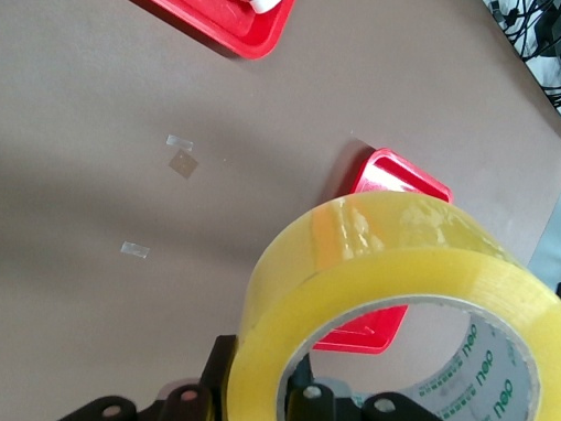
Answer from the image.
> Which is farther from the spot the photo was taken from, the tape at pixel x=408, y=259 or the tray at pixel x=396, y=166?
tray
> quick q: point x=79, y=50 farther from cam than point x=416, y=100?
no
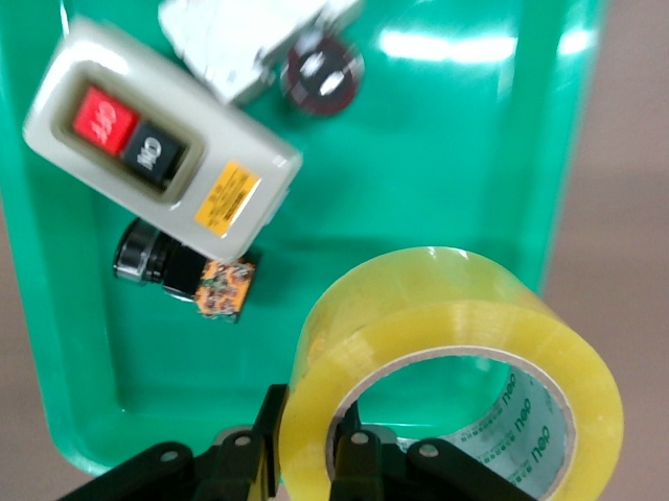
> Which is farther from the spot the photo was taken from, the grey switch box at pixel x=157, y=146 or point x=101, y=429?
point x=101, y=429
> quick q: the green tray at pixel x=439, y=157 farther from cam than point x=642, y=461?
no
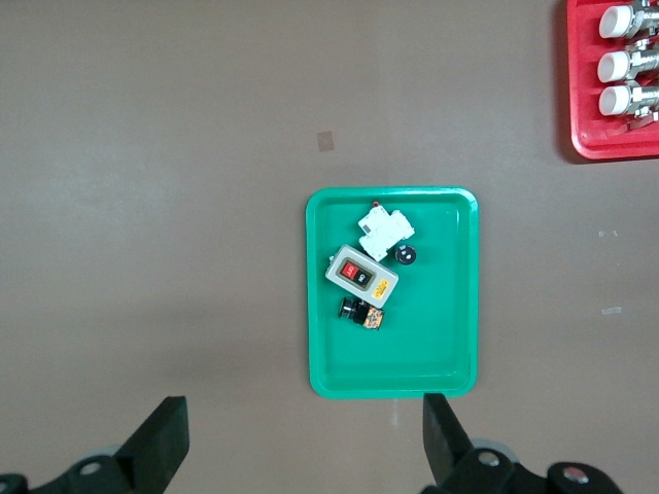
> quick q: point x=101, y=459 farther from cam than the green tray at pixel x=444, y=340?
no
